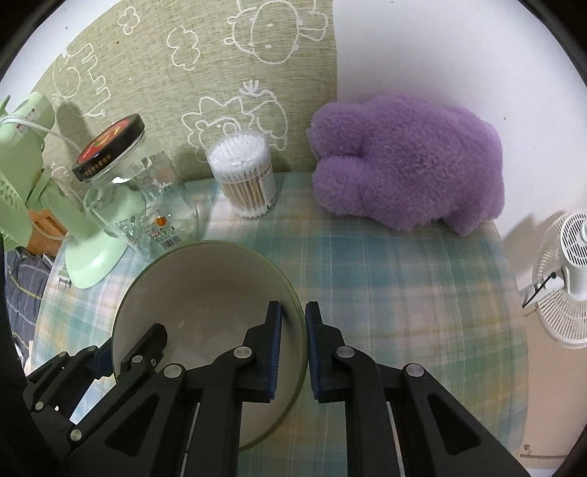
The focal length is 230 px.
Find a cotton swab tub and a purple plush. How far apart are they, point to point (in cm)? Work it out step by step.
Cotton swab tub: at (239, 161), depth ~ 17.8 cm
Purple plush: at (404, 163), depth ~ 16.1 cm
Difference across the image ~ 13.8 cm
Depth difference = 17.8 - 16.1 = 1.7 cm
Distance = sqrt(difference across the image**2 + depth difference**2) = sqrt(13.8**2 + 1.7**2) = 13.9 cm
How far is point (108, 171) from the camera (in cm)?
11.6
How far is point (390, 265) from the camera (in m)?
0.190
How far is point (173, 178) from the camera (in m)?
0.172
